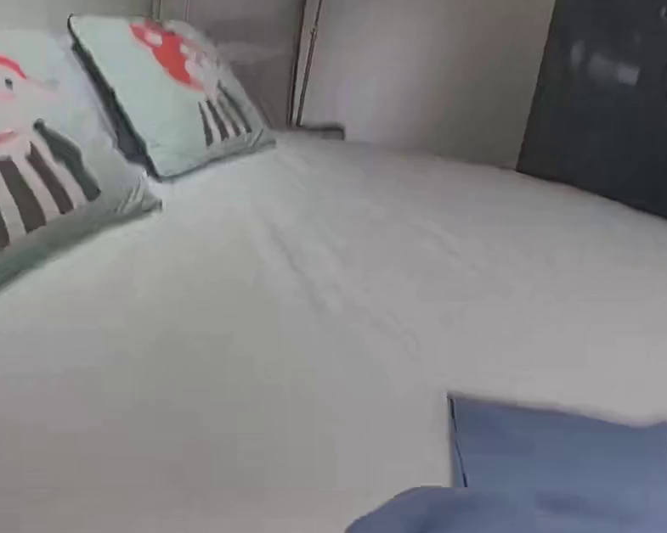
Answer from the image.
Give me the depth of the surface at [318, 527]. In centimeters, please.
25.8 cm
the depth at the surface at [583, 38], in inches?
91.7 in
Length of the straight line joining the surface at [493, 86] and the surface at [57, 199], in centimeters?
255.4 cm
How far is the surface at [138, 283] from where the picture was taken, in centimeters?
51.0 cm
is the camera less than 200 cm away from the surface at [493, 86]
No
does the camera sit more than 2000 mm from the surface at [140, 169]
No
